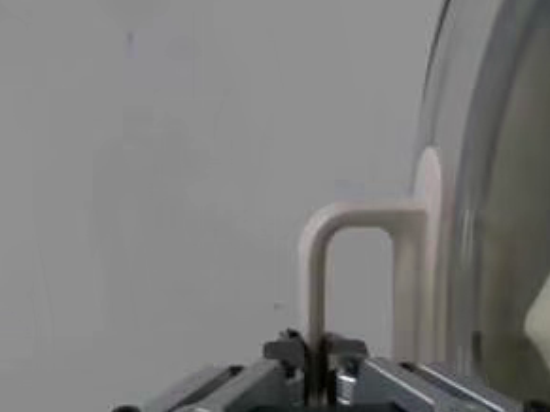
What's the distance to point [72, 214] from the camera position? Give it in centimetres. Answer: 54.3 cm.
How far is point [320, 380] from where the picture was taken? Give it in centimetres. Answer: 23.0 cm.
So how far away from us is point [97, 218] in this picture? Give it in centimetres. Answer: 54.3 cm.
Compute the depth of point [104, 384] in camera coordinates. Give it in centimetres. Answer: 55.5 cm.
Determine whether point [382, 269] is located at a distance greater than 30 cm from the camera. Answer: Yes.
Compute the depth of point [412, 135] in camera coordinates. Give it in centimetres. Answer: 53.3 cm.
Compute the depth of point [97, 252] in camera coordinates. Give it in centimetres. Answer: 54.5 cm.
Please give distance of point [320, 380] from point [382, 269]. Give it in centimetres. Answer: 32.5 cm.
